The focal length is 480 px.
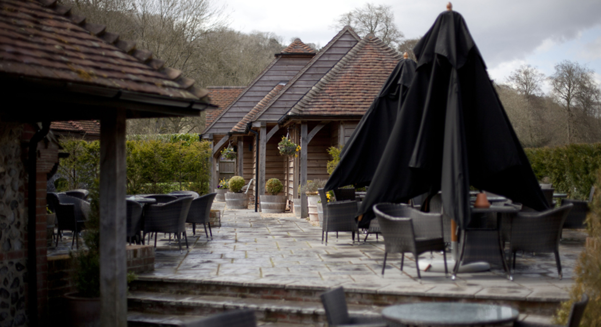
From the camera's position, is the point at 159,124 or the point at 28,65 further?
the point at 159,124

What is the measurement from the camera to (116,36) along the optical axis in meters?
4.43

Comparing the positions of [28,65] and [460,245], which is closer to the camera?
[28,65]

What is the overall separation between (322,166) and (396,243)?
334 inches

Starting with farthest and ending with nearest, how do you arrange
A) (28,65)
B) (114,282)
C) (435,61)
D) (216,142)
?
(216,142), (435,61), (114,282), (28,65)

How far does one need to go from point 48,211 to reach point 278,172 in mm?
9256

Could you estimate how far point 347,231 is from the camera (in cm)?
770

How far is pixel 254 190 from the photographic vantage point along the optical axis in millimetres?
17672

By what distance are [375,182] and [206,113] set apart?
19.0 meters

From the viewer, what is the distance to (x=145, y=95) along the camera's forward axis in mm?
3709

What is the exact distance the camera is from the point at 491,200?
6.55m

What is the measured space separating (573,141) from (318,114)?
18.0m

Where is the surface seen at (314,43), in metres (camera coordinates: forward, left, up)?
(35.69, -1.01, 8.85)

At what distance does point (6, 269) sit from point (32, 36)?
7.23 feet

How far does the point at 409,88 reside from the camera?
516cm

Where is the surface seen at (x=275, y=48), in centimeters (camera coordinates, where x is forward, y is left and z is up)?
(3584, 182, 854)

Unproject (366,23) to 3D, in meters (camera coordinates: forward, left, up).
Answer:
(27.78, -3.77, 8.04)

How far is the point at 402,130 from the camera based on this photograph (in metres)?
5.08

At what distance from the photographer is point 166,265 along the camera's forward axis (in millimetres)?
6105

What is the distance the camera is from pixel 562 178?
10.8m

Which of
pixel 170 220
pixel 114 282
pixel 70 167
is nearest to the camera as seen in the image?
pixel 114 282

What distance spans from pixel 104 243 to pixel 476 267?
12.7ft

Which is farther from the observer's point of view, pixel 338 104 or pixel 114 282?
pixel 338 104
